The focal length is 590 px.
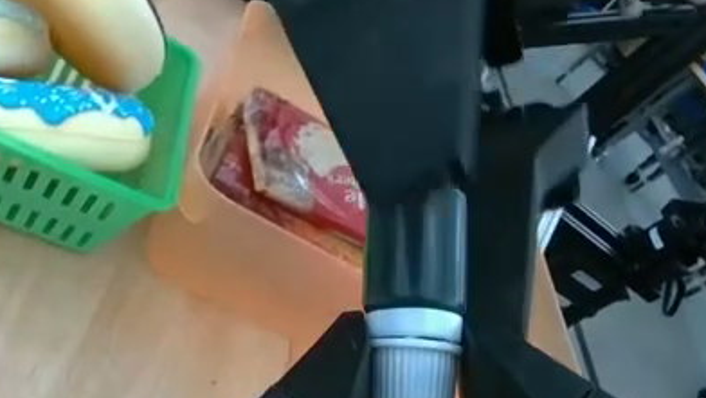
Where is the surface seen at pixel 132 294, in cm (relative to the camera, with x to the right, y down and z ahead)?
(-9.6, 4.2, 25.3)

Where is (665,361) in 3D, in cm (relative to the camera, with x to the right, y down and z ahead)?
(159.4, 82.6, 290.7)

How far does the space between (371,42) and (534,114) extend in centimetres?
8.0

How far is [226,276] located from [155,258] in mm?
33

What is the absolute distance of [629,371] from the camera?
100.79 inches

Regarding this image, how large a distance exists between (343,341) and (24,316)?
178mm

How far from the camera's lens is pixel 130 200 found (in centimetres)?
21.7

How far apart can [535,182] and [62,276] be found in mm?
194

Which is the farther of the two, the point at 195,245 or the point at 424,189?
the point at 195,245

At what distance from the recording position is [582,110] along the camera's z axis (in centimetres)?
15.3

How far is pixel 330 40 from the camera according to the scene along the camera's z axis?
0.286 feet

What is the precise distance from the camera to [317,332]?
0.959 ft

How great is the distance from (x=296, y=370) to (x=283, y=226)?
0.219m

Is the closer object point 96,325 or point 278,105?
point 96,325

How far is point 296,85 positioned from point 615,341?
8.901 feet

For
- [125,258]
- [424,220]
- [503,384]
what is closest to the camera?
[503,384]

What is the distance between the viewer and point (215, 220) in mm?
237

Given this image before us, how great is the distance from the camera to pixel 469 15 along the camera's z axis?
0.281 ft

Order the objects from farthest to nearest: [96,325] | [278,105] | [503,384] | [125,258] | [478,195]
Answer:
[278,105] → [125,258] → [96,325] → [478,195] → [503,384]

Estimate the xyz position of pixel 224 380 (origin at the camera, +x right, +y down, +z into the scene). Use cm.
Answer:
(-5.7, 8.1, 25.6)

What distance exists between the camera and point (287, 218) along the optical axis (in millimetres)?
302

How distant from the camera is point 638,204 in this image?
3.781 m
